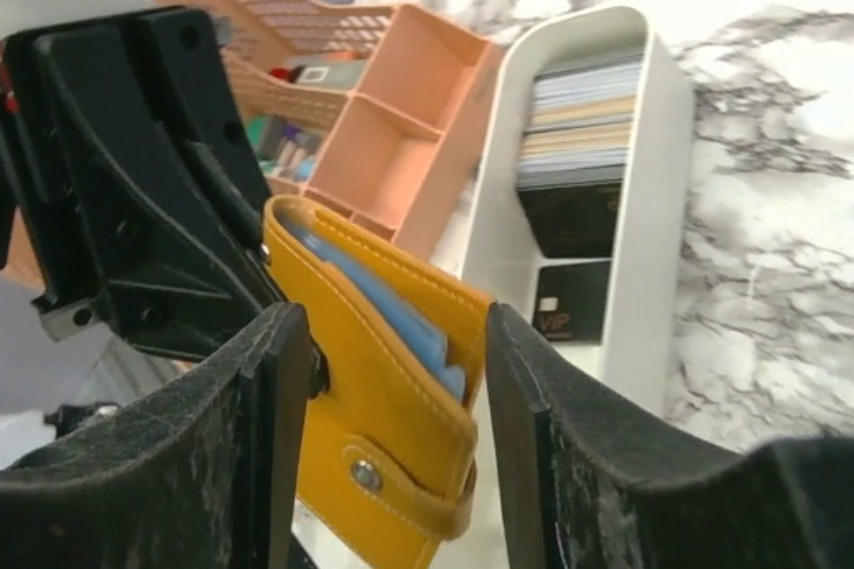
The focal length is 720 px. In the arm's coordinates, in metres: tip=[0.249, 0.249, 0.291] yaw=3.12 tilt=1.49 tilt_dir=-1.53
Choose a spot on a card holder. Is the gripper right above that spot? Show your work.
Card holder: pixel (384, 485)
Spot straight below the gripper: (766, 529)
Offset right in the image ≈ -0.041 m
Offset up in the image ≈ -0.019 m (measured parallel to the ground, though from here the point appears above the landing spot)
Image right, in the arm's axes = (cos(yaw), sin(yaw)) = (cos(3.12), sin(3.12)) = (-1.000, 0.022)
Image up, in the arm's axes = (-sin(yaw), cos(yaw)) = (-0.022, -1.000)
Move = offset right × image right + offset up × image up = -0.041 × (-1.000, 0.022) + (-0.019) × (-0.022, -1.000) = (0.041, 0.018) m
Target = tip + move = (0.249, 0.249) + (0.041, 0.018) = (0.290, 0.267) m
Length of the move = √(0.041² + 0.018²) = 0.045 m
Lined up (within 0.02 m)? 0.045 ≥ 0.02, so no
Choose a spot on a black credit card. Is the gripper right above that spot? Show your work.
Black credit card: pixel (573, 285)
Spot straight below the gripper: (766, 529)
Offset right in the image ≈ -0.074 m
Offset up in the image ≈ 0.151 m
Image right, in the arm's axes = (cos(yaw), sin(yaw)) = (cos(3.12), sin(3.12)) = (-1.000, 0.022)
Image up, in the arm's axes = (-sin(yaw), cos(yaw)) = (-0.022, -1.000)
Move = offset right × image right + offset up × image up = -0.074 × (-1.000, 0.022) + 0.151 × (-0.022, -1.000) = (0.071, -0.153) m
Target = tip + move = (0.249, 0.249) + (0.071, -0.153) = (0.320, 0.096) m
Length of the move = √(0.071² + (-0.153)²) = 0.169 m
Lined up (within 0.02 m)? 0.169 ≥ 0.02, so no
